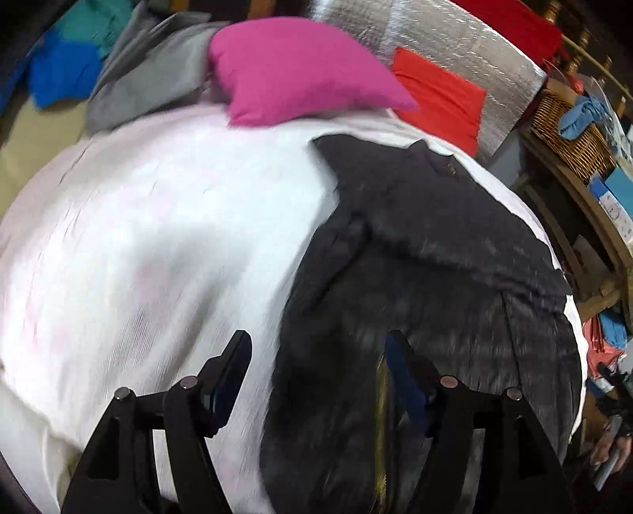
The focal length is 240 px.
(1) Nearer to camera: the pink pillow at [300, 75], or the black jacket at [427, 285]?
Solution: The black jacket
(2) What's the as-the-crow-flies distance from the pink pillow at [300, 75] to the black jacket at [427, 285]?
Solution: 36.9 cm
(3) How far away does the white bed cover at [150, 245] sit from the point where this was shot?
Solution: 18.3 cm
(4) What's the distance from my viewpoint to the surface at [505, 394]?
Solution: 6.1 cm
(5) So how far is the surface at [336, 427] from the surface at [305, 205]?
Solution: 21.1 cm
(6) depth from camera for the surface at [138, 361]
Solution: 13.4 cm
